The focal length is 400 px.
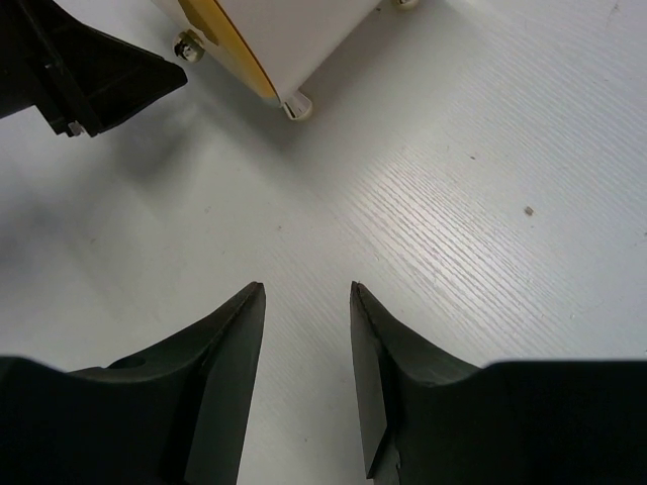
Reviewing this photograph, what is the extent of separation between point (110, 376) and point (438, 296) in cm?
25.0

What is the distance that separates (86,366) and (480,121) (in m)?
0.394

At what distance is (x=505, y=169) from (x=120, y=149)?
34.5 centimetres

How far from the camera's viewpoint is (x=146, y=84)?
0.290 meters

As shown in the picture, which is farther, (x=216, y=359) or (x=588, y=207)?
(x=588, y=207)

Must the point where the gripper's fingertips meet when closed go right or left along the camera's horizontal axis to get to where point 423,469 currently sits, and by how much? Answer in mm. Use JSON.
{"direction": "right", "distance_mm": 21}

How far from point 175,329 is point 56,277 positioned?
14.5cm

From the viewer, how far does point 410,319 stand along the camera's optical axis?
0.944ft

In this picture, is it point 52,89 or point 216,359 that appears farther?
point 52,89

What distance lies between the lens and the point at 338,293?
305mm

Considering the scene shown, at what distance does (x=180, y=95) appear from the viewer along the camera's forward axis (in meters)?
0.372

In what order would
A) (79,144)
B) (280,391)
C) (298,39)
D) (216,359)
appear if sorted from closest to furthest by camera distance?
(216,359) → (298,39) → (280,391) → (79,144)

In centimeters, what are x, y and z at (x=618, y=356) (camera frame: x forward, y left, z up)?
(25.1, -18.9, -6.9)

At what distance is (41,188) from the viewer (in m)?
0.401

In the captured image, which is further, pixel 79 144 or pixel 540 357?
pixel 79 144

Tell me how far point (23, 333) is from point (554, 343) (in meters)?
0.460

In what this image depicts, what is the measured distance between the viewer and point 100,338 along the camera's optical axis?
0.355 metres

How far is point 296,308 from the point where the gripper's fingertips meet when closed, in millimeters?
166

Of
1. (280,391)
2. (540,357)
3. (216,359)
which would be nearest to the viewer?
(216,359)

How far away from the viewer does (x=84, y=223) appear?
38.0 centimetres

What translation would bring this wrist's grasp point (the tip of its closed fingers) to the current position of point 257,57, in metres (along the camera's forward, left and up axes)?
(0.069, 0.031, 0.123)

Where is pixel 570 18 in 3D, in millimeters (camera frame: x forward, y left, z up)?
(289, -182, 170)

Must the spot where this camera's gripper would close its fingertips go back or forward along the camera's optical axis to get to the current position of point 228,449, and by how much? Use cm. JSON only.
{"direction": "back", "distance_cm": 5.2}

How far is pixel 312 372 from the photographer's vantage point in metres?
0.300

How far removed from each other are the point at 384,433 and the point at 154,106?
39.2 cm

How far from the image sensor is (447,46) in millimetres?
311

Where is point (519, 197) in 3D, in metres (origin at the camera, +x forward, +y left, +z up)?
(0.281, -0.139, 0.036)
